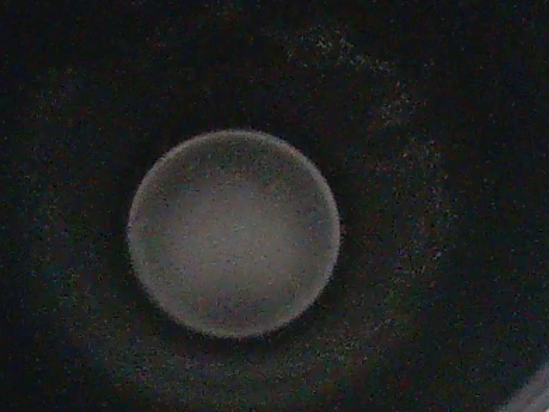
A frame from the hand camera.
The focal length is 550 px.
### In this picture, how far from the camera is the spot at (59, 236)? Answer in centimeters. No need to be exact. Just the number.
10

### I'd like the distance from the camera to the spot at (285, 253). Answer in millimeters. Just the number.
141

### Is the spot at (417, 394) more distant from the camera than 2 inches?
yes

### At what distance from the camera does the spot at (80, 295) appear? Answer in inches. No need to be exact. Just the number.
4

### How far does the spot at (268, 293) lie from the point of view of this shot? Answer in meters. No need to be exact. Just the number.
0.14

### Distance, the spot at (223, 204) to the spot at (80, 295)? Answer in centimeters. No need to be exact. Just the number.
5

